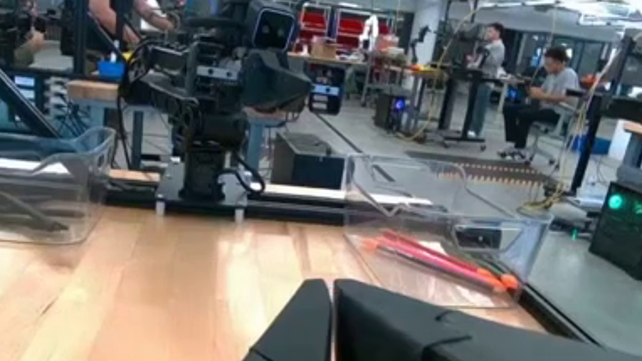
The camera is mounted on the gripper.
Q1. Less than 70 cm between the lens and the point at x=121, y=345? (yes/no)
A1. yes

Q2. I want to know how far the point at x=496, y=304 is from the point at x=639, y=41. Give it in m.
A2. 3.873 m

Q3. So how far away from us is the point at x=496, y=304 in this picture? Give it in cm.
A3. 59.9 cm

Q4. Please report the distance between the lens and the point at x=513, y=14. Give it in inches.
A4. 194.4 in

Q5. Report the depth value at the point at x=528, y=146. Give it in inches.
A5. 191.2 in

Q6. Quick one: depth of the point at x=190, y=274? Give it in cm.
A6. 55.7 cm

